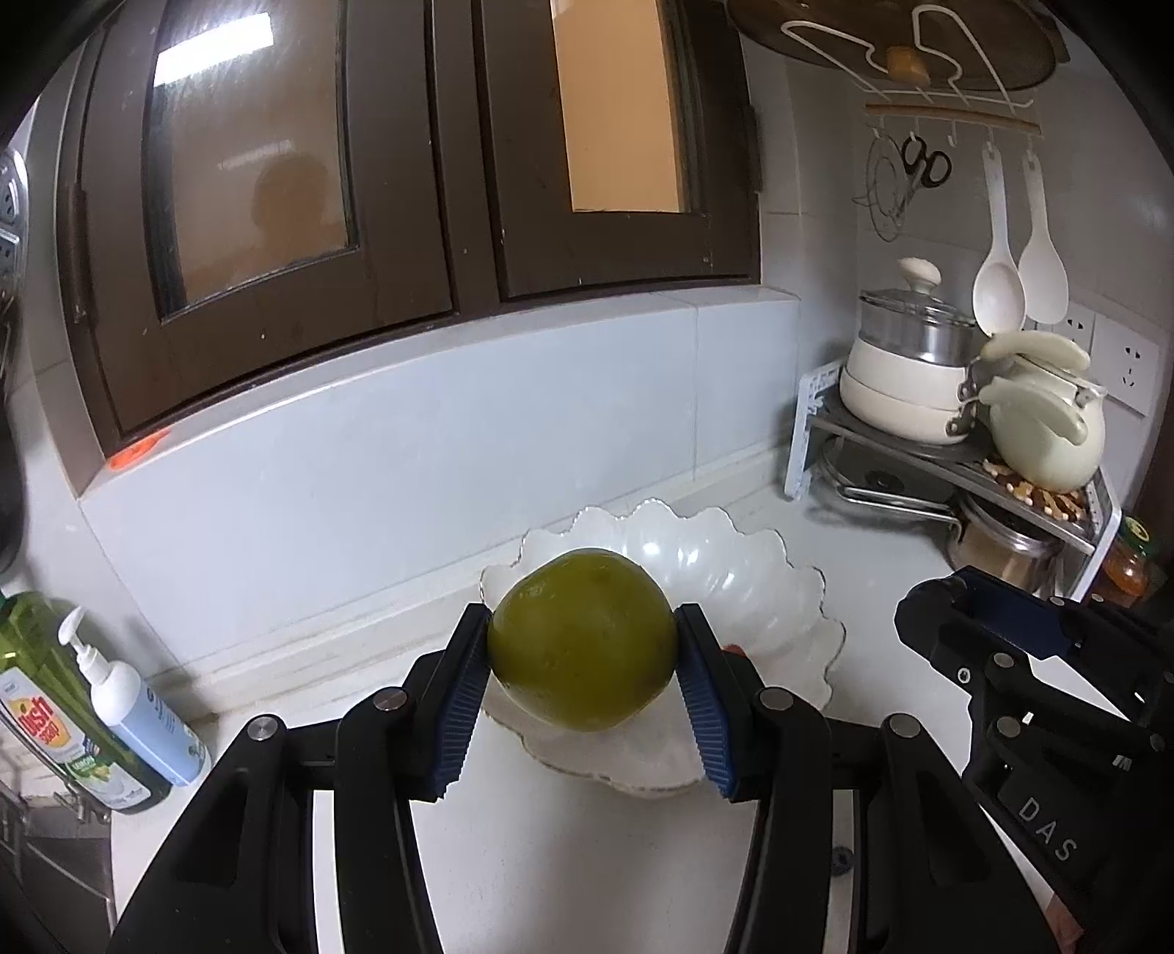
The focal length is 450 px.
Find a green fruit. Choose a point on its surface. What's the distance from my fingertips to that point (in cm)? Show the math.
Where the fingertips would meet: pixel (581, 615), depth ≈ 13.1 cm
Green fruit: pixel (585, 634), depth ≈ 9.4 cm
Forward = object depth - fingertip depth = 9.4 - 13.1 = -3.7 cm
Right of the fingertips ≈ 0.1 cm
Down from the fingertips ≈ -0.5 cm
Distance = √(forward² + right² + down²) = √((-3.7)² + 0.1² + (-0.5)²) = 3.7 cm
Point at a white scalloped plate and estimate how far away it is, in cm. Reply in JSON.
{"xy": [760, 604], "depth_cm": 36.7}
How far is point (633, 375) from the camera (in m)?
0.411
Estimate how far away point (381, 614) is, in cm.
37.2
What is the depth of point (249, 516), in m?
0.280
